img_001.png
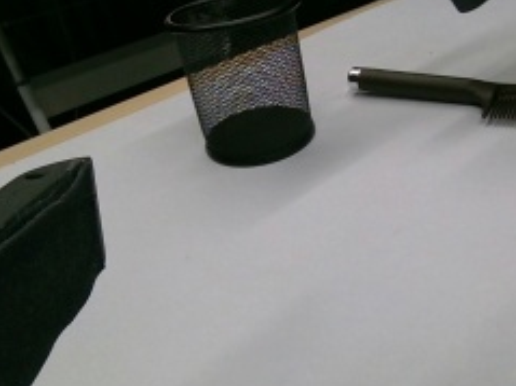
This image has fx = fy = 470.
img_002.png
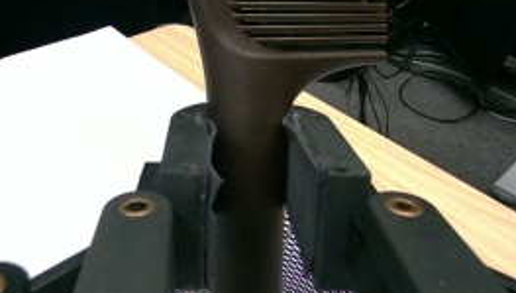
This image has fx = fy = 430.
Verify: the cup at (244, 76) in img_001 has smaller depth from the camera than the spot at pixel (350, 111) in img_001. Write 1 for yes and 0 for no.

1

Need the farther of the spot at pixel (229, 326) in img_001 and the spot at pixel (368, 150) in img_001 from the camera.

the spot at pixel (368, 150) in img_001

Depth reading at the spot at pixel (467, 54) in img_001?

422mm

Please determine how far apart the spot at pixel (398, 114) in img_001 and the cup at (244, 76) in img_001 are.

128mm

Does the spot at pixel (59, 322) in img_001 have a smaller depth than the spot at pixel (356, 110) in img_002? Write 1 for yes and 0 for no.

1

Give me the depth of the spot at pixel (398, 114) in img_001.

348mm

